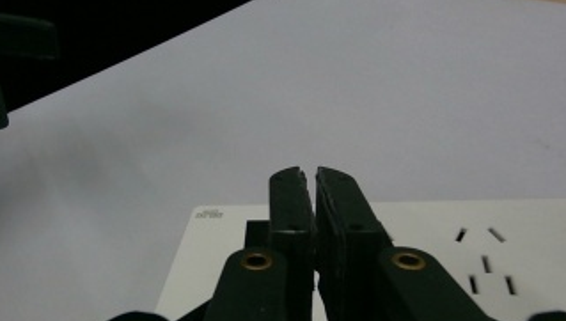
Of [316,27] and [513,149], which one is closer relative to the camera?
[513,149]

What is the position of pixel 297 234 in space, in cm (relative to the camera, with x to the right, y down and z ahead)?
(0.3, 1.4, 7.3)

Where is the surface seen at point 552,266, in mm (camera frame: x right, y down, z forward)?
(101, 40, 145)

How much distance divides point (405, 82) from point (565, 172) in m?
0.124

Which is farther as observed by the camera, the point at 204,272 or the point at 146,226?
the point at 146,226

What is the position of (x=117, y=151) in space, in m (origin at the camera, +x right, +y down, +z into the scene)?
(-0.130, -0.007, 0.300)

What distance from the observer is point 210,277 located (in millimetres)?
170

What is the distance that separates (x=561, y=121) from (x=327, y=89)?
0.155m

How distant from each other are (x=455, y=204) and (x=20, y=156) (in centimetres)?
33.6

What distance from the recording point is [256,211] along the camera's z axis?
0.194 m

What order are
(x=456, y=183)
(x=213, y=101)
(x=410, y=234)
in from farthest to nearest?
(x=213, y=101) → (x=456, y=183) → (x=410, y=234)

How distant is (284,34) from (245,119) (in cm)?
14.2

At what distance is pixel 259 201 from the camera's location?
23.2cm

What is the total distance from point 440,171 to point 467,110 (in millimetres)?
60

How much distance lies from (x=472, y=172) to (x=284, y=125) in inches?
5.06

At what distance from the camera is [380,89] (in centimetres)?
29.4

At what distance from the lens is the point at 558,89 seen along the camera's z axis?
0.838 ft

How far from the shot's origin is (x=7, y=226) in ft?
0.847

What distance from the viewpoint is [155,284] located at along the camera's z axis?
0.201 m

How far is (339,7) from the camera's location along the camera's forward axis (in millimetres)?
419

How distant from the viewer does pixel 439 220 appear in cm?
17.0

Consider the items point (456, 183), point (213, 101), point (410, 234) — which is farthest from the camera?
point (213, 101)

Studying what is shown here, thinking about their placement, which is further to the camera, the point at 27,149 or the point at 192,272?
the point at 27,149
